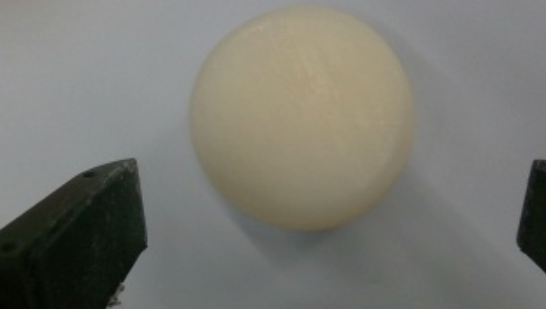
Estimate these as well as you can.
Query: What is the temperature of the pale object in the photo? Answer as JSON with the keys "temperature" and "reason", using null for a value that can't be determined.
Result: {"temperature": null, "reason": "The temperature can't be told from the photo."}
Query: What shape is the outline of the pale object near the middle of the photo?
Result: Round, like a circle
Query: How far away from the viewer does the spot at pixel [376, 167] sit, in inches? A rough figure will do. Don't use digits.
Result: Four inches.
Query: Compute the depth of the ball at [302, 114] in camera coordinates. Report lengths in inches. A rough figure will do. Don't use digits.
Result: Four inches.
Query: In terms of depth, which comes first from the camera: the spot at pixel [215, 297] or the spot at pixel [336, 188]?
Result: The spot at pixel [336, 188].
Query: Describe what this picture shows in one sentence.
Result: A smooth, round, cream-coloured object sits on a plain whitish surface, with dark gripper fingers at the left and right edges of the view.
